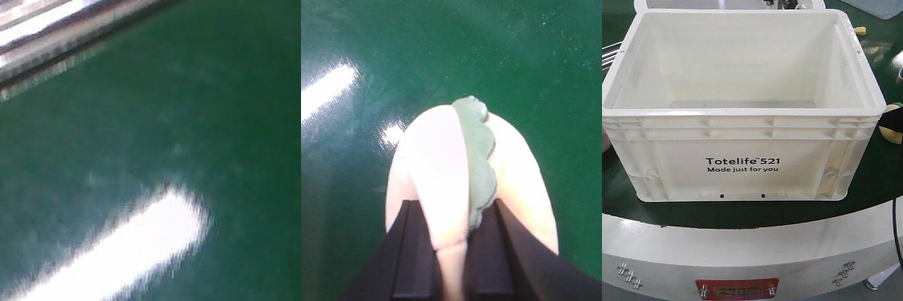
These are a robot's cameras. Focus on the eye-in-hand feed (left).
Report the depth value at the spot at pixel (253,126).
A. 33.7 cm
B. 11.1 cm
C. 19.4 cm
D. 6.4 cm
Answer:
A
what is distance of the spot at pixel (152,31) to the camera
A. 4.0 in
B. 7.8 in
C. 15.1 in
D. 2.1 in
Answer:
C
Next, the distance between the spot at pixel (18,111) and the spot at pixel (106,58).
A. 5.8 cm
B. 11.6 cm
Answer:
A
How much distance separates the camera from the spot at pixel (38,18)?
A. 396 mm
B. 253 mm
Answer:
A
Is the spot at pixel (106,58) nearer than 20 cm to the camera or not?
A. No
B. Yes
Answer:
A
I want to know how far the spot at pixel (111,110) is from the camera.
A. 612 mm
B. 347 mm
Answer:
B
